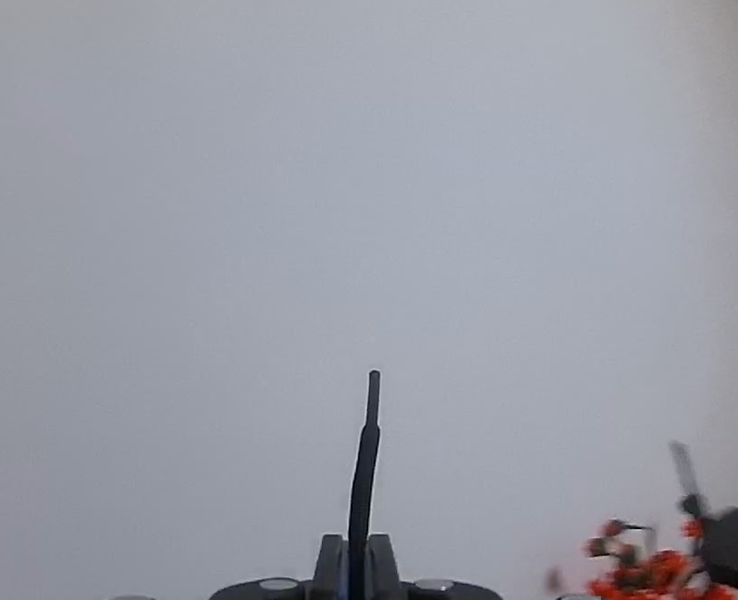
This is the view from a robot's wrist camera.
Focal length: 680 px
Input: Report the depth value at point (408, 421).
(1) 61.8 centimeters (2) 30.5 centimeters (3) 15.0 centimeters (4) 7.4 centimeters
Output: 1
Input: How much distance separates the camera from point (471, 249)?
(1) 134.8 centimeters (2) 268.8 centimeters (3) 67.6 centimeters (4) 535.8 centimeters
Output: 3
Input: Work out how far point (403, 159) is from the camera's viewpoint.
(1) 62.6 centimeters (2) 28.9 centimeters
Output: 1
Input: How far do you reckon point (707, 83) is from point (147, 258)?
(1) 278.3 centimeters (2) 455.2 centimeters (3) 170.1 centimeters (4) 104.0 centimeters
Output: 4
